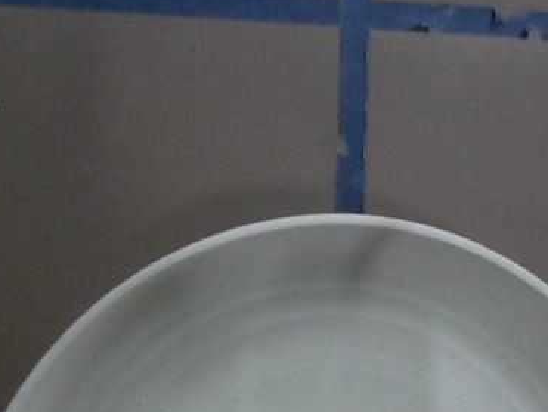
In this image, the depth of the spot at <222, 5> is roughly 230 mm.
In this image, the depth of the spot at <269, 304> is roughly 204 mm.
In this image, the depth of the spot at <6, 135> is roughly 223 mm.
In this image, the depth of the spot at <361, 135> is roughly 223 mm.
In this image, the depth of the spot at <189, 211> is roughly 220 mm.
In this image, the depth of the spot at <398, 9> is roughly 230 mm.
